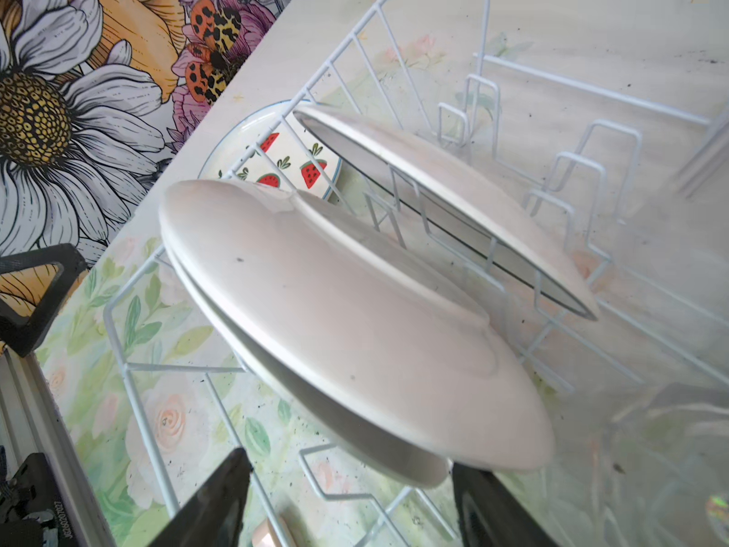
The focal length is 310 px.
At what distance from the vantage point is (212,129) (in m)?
0.469

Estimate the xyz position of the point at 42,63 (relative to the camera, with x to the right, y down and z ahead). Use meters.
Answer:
(-0.402, -0.245, 0.376)

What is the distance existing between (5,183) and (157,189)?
169 mm

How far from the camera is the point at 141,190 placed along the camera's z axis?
505 millimetres

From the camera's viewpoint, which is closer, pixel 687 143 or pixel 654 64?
pixel 687 143

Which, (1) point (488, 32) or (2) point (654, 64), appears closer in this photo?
(2) point (654, 64)

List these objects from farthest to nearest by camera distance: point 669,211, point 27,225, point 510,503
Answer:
point 27,225
point 669,211
point 510,503

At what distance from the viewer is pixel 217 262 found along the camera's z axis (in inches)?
3.00

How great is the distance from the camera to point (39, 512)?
0.282 metres

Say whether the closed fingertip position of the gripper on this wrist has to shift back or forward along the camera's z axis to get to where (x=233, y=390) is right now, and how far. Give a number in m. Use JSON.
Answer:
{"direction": "forward", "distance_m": 0.185}

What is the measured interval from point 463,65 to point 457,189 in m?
0.312

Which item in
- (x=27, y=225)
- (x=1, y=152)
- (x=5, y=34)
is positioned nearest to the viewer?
(x=5, y=34)

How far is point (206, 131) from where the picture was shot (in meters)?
0.471

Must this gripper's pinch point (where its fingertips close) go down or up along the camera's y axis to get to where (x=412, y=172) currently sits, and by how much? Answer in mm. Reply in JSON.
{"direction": "up", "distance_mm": 84}

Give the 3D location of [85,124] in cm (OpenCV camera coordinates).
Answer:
(-39.5, -19.7, 42.5)

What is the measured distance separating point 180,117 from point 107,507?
1.715 feet

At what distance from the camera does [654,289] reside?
0.674ft

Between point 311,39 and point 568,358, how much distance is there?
0.505 m

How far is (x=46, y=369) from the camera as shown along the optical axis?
384mm

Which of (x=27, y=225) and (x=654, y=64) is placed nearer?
(x=654, y=64)

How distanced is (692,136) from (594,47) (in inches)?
4.57

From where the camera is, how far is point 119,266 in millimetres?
414

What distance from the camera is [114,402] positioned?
0.321 meters

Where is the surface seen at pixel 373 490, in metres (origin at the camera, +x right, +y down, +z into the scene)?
(0.006, 0.143, 0.209)

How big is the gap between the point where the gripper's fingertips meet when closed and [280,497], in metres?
0.182

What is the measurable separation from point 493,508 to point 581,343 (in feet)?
0.586

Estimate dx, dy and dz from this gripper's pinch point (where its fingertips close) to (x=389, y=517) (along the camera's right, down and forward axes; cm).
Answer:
(2.2, 9.8, 10.8)
